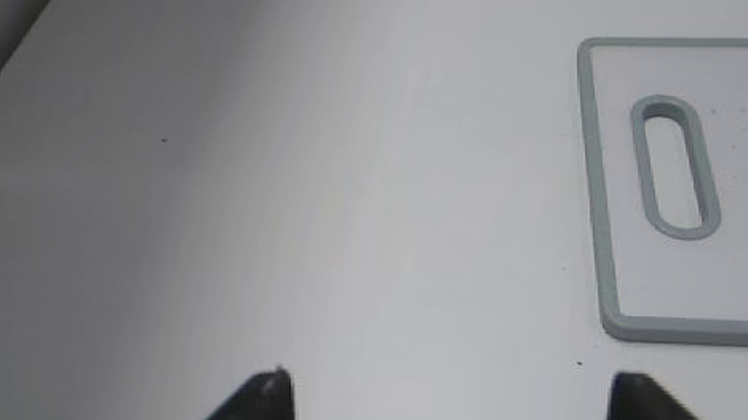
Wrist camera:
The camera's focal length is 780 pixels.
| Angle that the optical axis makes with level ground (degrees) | 49 |
